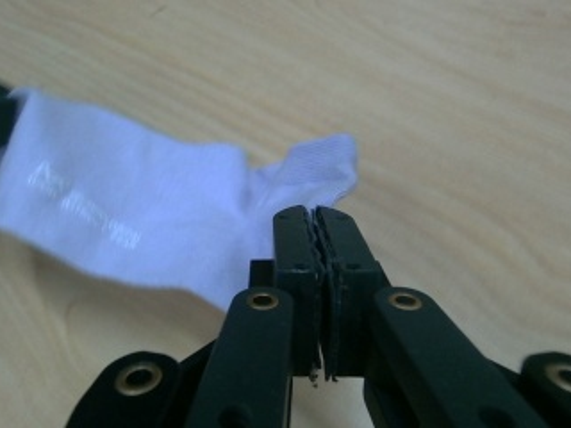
What's the depth to the point at (350, 266)? No need to be exact.
=> around 8 centimeters
Say whether the point at (191, 34) sits closer to the lens than the point at (277, 116) does. Reply YES or NO.
=> NO
Could you work out the distance between the point at (277, 116) and the point at (184, 179)? No need to be exact.
=> around 7 centimeters
